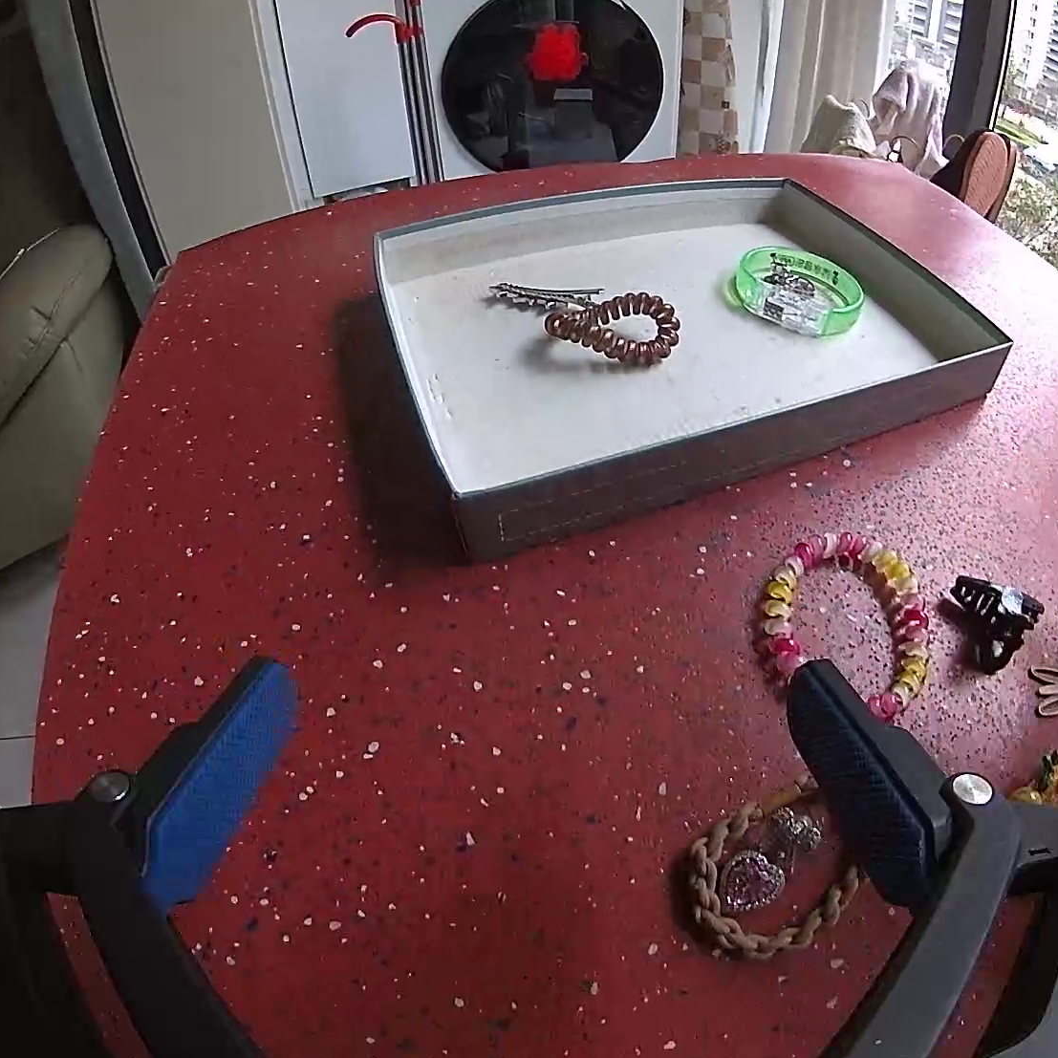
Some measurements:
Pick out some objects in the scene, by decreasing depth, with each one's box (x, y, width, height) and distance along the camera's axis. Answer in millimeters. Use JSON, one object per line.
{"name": "silver hair clip", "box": [490, 283, 113, 27], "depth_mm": 298}
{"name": "green tape roll", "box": [732, 247, 133, 89], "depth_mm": 293}
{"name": "brown spiral hair tie", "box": [545, 292, 135, 74], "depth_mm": 259}
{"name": "shallow rectangular box", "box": [376, 179, 634, 380], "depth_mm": 238}
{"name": "colorful beaded bracelet", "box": [760, 532, 170, 189], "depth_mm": 183}
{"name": "black hair claw clip", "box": [951, 575, 93, 99], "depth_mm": 155}
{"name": "brown braided hair tie", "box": [687, 778, 177, 183], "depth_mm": 130}

